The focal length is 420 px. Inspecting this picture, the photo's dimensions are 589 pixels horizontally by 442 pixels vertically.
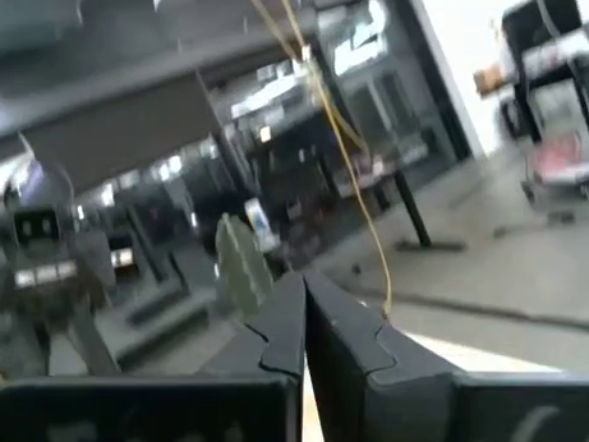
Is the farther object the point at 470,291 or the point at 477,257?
the point at 477,257

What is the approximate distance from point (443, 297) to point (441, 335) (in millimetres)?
382

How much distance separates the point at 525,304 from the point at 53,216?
2254mm

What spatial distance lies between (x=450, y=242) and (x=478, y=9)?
7.176ft

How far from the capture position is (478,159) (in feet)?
15.816

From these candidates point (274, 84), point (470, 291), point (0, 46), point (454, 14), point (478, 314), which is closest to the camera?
point (478, 314)

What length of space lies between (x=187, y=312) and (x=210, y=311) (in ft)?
0.200

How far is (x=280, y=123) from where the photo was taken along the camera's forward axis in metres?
3.685

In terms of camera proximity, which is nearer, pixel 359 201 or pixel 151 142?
pixel 359 201

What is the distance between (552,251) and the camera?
98.64 inches

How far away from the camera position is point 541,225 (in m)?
2.855

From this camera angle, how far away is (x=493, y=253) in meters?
2.776

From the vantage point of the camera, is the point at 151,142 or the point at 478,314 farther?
the point at 151,142

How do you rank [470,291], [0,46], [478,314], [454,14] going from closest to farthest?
[478,314]
[470,291]
[0,46]
[454,14]

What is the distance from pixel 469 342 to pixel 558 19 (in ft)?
7.039

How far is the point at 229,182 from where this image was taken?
3508 mm

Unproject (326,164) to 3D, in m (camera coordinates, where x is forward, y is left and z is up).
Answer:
(2.651, -0.198, 0.361)

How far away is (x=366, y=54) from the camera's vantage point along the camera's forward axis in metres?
3.970

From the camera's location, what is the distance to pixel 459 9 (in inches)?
153.30

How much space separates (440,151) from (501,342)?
2.760 meters

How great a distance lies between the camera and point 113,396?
0.112 ft

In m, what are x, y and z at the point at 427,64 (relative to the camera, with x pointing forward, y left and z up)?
(4.242, -1.331, 1.578)

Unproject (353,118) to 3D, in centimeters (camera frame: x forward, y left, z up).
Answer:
(393.7, -54.6, 96.8)
